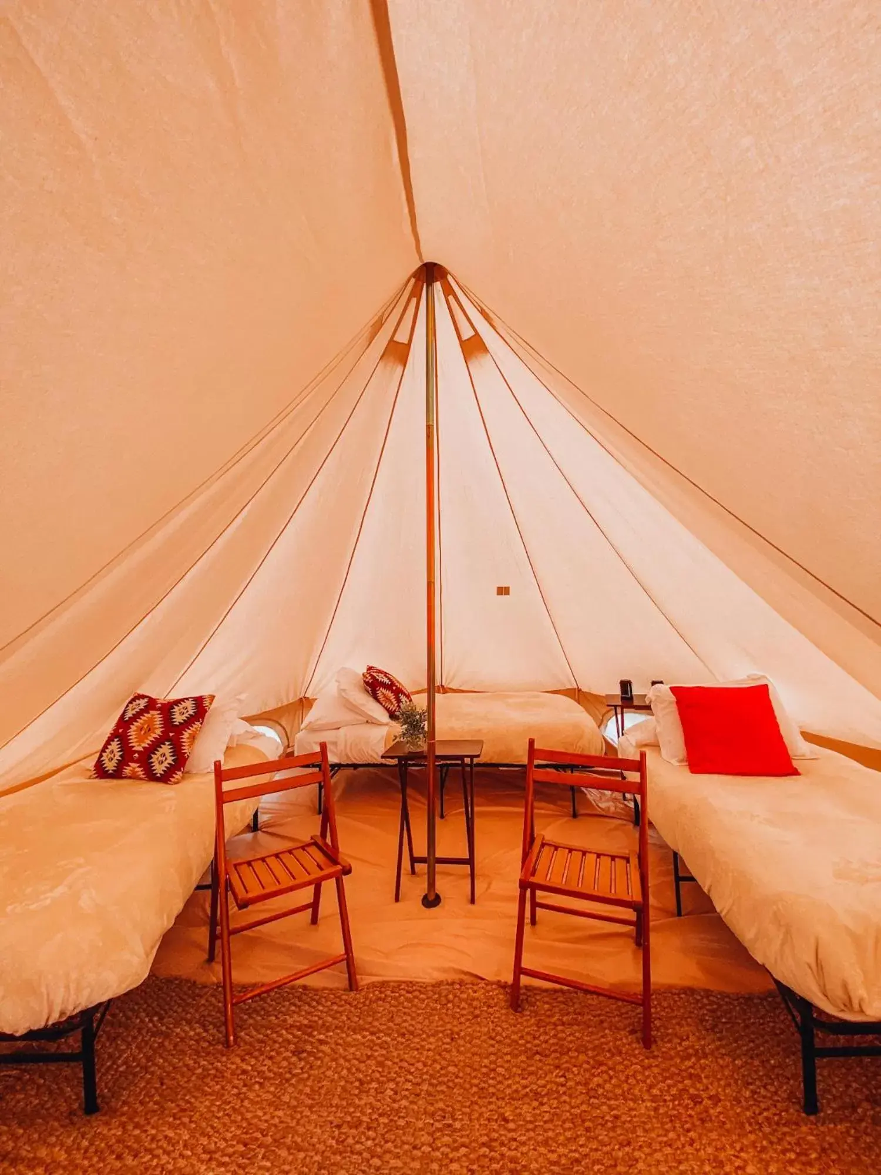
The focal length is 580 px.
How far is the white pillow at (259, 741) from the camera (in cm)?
339.5
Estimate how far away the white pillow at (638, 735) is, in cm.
319.5
